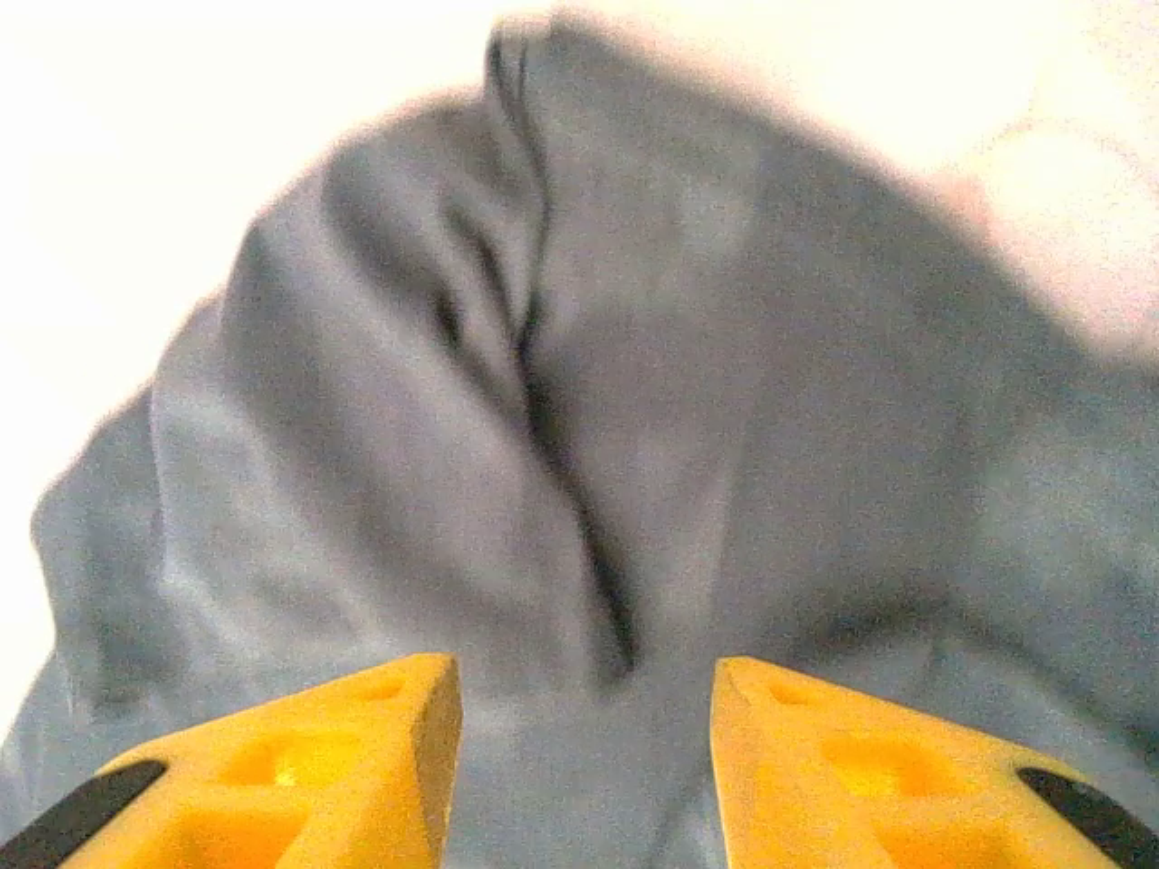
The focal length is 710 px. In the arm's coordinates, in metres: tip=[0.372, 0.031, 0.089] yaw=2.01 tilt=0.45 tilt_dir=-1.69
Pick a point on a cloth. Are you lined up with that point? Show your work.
Cloth: at (589, 390)
Spot straight below the gripper: (710, 512)
Error right in the picture ≈ -0.030 m
Error up in the picture ≈ 0.026 m
Picture right, in the arm's axes = (cos(yaw), sin(yaw)) = (cos(2.01), sin(2.01)) = (-0.425, 0.905)
Picture up, in the arm's axes = (-sin(yaw), cos(yaw)) = (-0.905, -0.425)
Move = error right · picture right + error up · picture up = -0.030 · (-0.425, 0.905) + 0.026 · (-0.905, -0.425) = (-0.011, -0.038) m
New position = tip + move = (0.372, 0.031) + (-0.011, -0.038) = (0.361, -0.007) m
Distance to move = √((-0.011)² + (-0.038)²) = 0.040 m
Lined up (within 0.02 m)? 0.040 ≥ 0.02, so no
